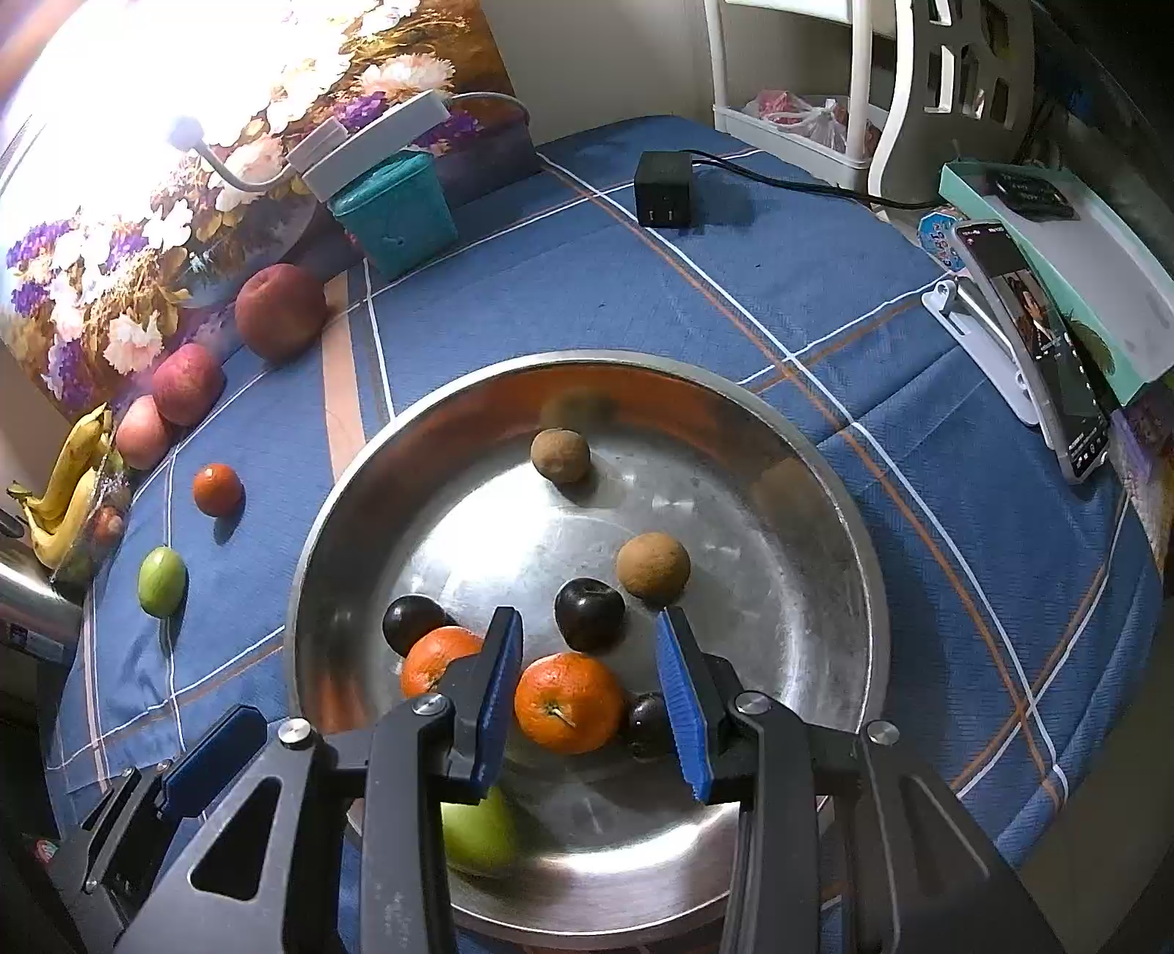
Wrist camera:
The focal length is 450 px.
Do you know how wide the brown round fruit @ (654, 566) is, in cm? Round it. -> Approximately 3 centimeters.
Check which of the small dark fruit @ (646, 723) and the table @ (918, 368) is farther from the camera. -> I'd go with the table.
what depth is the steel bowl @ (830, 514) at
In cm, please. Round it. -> About 14 centimeters from the camera.
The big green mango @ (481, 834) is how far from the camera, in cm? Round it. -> Approximately 11 centimeters.
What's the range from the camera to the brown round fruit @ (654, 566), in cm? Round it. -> 15 centimeters from the camera.
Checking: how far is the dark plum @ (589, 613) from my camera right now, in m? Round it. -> The camera is 0.15 meters from the dark plum @ (589, 613).
